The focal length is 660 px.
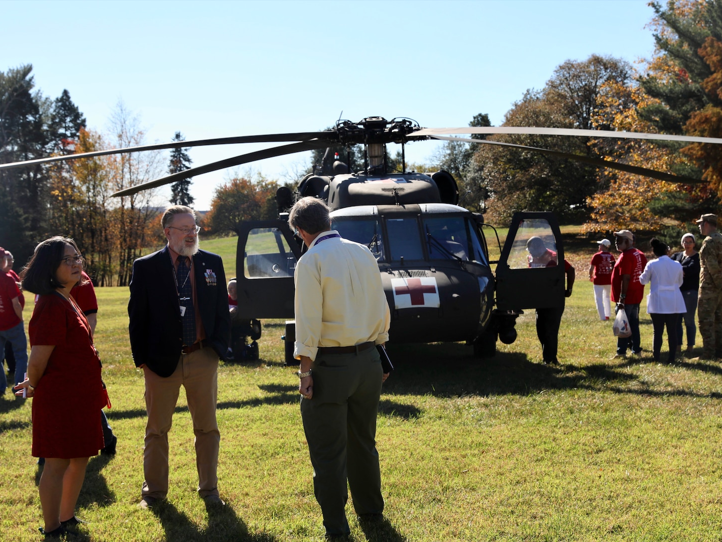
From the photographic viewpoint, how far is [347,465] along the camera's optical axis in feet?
12.9

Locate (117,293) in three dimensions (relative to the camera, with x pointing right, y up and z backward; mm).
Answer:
(-10472, -981, -28388)

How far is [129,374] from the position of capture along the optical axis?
31.5 ft

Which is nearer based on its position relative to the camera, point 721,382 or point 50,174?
point 721,382

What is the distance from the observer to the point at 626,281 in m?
9.05

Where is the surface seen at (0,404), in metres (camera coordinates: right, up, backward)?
(-4.27, -1.58, -7.83)

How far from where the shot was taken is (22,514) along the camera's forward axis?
4.38m

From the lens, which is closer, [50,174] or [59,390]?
[59,390]

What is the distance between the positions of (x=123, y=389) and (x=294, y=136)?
3.98 m

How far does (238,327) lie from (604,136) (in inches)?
243

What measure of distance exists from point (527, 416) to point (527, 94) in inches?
1713

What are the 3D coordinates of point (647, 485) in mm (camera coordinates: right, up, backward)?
(1951, -1456, -4450)

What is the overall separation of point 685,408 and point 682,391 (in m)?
0.75

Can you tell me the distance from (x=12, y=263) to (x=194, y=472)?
4676 mm

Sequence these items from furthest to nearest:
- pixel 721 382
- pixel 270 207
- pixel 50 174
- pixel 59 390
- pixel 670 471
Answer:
pixel 270 207, pixel 50 174, pixel 721 382, pixel 670 471, pixel 59 390

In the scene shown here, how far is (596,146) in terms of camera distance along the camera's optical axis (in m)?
39.3

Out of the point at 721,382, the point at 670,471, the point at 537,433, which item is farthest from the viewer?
the point at 721,382

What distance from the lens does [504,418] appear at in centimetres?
627

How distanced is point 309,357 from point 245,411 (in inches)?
142

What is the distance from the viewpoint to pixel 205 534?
391 centimetres

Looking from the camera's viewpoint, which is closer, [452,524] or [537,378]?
[452,524]

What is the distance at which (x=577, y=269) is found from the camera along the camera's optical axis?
104 feet

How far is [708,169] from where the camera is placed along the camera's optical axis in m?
21.5
